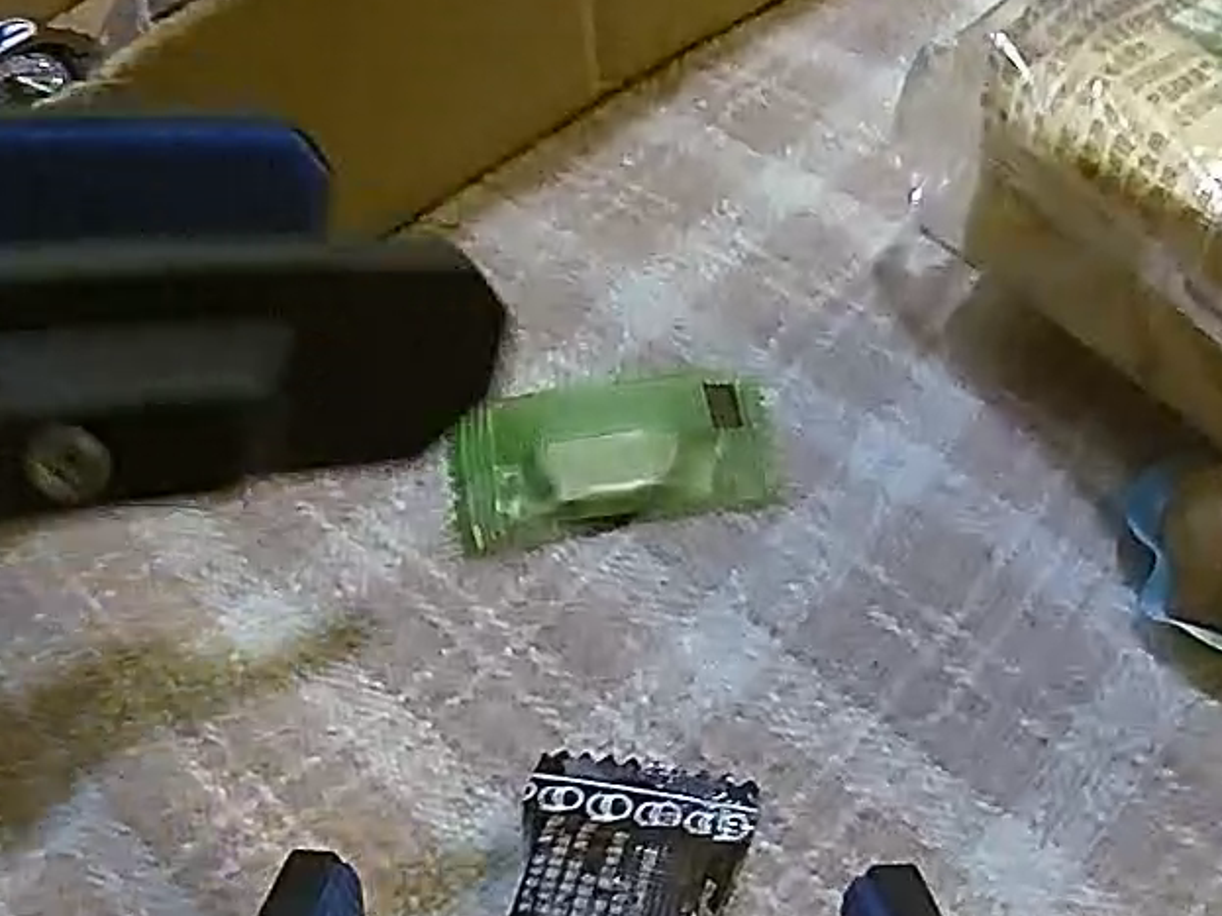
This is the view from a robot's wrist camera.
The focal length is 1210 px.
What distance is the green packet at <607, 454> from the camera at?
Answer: 17.3 cm from the camera.
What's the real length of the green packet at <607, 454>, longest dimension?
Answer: Probably 4.8 cm.
